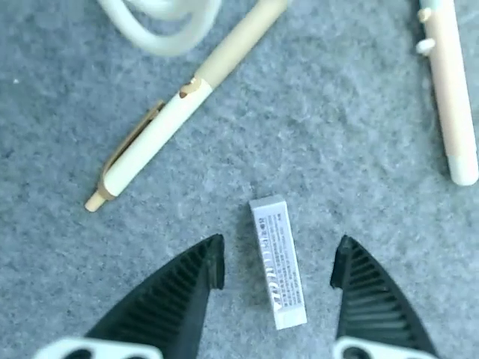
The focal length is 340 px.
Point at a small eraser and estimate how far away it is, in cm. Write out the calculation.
Location: (277, 262)
Endpoints: (266, 197), (293, 326)
Apparent span = sqrt((293 - 266)**2 + (326 - 197)**2) = 132 px
Actual span ~ 6.1 cm
Depth = focal length * actual span / apparent span = 340 * 6.1 / 132 = 15.7 cm
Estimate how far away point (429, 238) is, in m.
0.167
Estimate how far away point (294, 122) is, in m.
0.156
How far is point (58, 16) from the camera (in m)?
0.144
